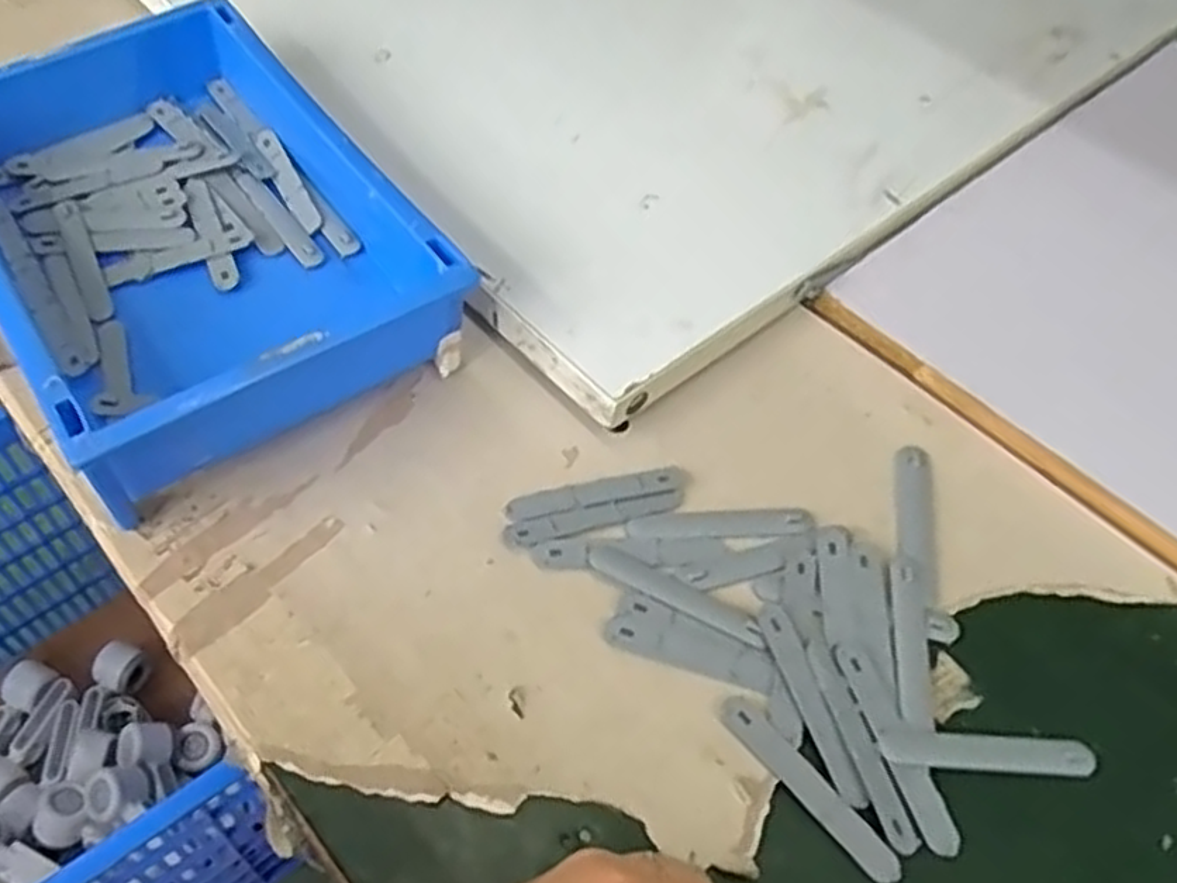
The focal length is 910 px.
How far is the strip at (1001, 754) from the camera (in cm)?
40.5
